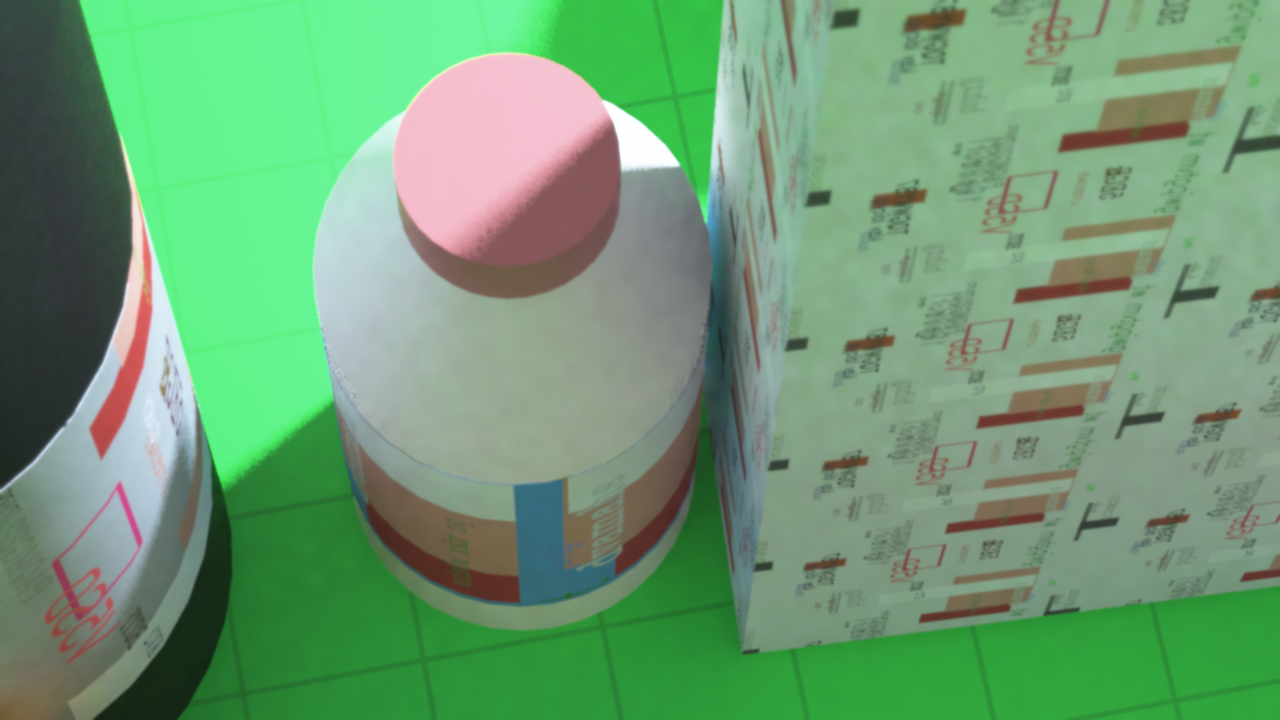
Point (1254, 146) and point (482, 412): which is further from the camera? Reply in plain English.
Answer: It would be point (482, 412).
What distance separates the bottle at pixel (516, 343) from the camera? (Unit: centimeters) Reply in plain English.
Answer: Somewhere near 56.7 cm.
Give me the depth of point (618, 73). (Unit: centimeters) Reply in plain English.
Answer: I'd say 70.3 cm.
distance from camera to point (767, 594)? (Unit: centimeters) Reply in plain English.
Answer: Its depth is about 63.7 cm.
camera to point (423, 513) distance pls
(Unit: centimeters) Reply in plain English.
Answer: Maybe 62.1 cm.
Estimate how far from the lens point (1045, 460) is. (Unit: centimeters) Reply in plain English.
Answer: It's 58.7 cm away.
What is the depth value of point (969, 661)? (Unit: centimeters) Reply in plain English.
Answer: Its depth is about 67.1 cm.
